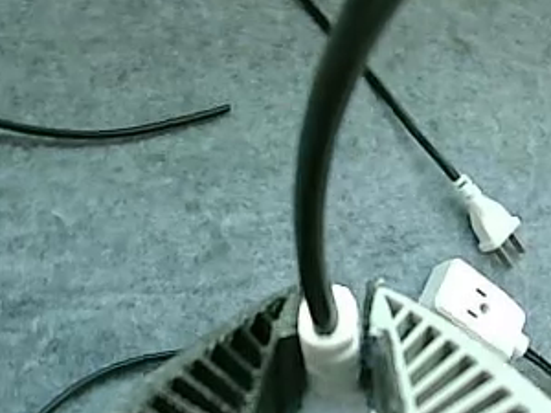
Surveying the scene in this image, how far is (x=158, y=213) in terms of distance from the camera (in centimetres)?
36.9

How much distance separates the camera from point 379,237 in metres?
0.40

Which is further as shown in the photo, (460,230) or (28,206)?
(460,230)

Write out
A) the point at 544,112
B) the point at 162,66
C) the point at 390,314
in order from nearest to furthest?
the point at 390,314
the point at 162,66
the point at 544,112

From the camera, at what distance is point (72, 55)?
0.38 meters

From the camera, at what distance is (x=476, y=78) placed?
17.67 inches

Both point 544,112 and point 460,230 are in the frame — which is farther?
point 544,112

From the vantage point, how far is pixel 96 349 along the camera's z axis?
0.34 metres

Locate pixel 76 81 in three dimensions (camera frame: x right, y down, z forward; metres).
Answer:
(-0.088, -0.056, 0.381)

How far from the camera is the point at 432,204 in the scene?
1.349 feet

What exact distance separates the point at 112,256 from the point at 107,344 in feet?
0.12

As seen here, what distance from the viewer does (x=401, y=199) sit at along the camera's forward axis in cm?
40.7

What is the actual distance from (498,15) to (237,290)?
23.2 centimetres

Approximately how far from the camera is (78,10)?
0.39 m

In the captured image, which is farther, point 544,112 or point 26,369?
point 544,112

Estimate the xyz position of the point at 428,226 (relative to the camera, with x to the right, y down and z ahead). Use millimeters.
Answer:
(76, 10, 406)

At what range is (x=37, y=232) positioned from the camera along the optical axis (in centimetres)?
35.2

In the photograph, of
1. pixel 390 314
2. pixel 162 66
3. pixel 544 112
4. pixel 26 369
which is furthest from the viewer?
pixel 544 112

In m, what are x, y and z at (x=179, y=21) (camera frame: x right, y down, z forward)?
(-0.046, -0.090, 0.407)

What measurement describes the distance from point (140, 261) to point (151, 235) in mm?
13

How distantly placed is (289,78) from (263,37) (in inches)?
0.97

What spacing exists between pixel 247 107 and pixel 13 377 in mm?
158
